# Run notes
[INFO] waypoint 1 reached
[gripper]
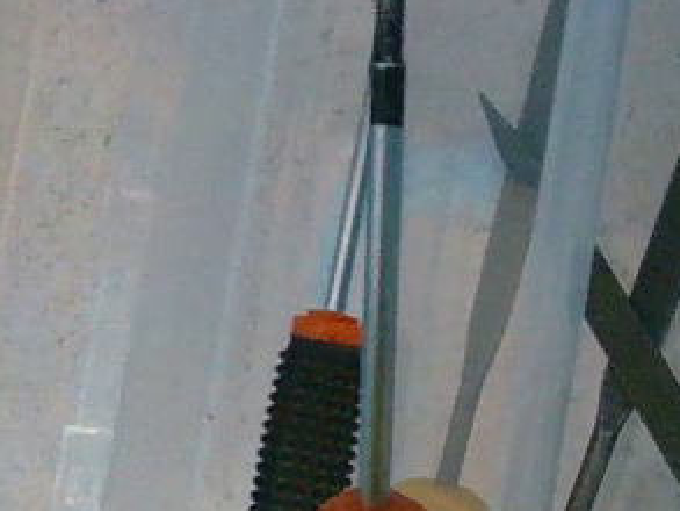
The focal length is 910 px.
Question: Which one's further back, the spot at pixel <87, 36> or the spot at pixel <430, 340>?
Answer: the spot at pixel <87, 36>

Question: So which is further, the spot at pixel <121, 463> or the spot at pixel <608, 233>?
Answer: the spot at pixel <121, 463>

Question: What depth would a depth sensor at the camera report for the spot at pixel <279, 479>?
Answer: 12.5 cm

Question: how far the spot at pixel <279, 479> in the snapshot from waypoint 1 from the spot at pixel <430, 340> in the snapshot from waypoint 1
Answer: 12.4 cm

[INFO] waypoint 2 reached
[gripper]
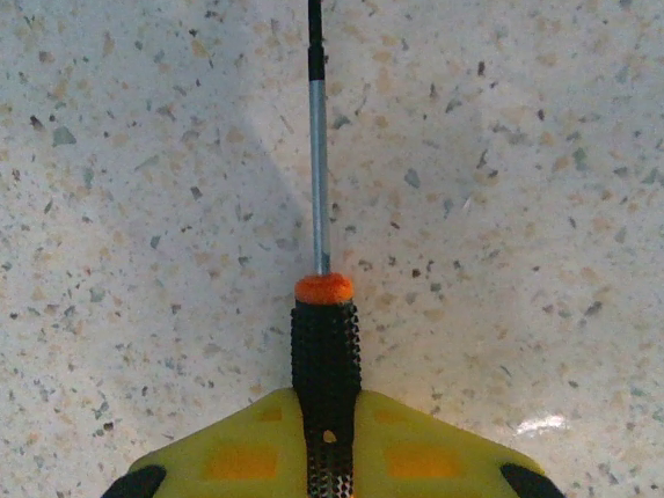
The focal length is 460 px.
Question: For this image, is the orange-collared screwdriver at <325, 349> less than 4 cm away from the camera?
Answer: no

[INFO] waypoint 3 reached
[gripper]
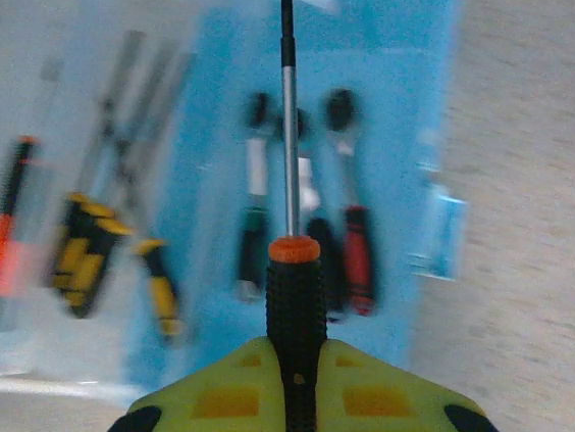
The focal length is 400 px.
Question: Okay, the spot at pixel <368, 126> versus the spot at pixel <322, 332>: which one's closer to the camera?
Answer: the spot at pixel <322, 332>

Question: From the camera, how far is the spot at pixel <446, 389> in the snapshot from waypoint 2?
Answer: 9.5 cm

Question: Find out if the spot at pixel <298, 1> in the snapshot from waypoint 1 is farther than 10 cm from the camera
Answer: yes

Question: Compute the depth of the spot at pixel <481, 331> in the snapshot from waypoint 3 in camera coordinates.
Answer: 22.6 cm

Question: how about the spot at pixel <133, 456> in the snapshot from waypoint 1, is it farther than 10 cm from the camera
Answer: yes

